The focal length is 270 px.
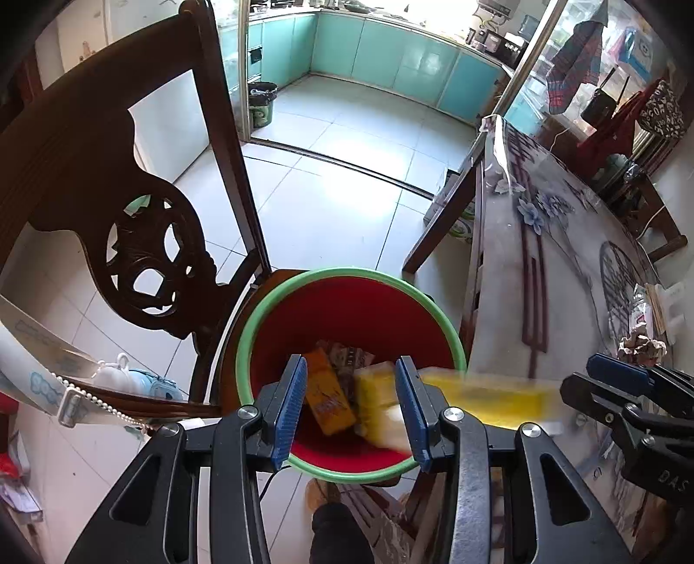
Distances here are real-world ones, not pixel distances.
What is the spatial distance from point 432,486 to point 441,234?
2.702ft

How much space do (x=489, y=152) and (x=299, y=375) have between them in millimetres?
540

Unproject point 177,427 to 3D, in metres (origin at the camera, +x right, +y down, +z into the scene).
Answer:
(-0.055, 0.043, 0.065)

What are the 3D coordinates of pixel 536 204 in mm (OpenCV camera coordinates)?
(305, -143, 337)

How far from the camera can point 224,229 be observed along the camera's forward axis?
108.3 cm

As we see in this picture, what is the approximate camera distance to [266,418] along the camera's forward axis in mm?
77

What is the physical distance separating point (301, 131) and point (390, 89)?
1.23 meters

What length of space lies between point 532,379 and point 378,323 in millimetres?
222

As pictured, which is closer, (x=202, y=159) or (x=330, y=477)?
(x=330, y=477)

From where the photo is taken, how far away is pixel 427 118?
73.49 inches

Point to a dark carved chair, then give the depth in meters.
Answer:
[143,243], 0.225 meters

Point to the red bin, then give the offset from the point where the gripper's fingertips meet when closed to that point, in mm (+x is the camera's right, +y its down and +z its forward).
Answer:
[347, 304], offset (0, -19, 230)

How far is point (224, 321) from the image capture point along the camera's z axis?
439 millimetres

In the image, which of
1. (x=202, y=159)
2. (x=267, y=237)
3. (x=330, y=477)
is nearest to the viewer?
(x=330, y=477)

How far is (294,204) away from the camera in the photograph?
1199mm

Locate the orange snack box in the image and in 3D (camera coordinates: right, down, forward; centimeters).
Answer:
(328, 397), at (-3.1, 16.5, 40.0)

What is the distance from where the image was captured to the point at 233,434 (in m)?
0.07

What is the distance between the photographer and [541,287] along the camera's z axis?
0.853ft

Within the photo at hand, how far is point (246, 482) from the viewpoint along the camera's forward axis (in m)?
0.05

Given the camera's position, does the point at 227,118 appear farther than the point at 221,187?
No
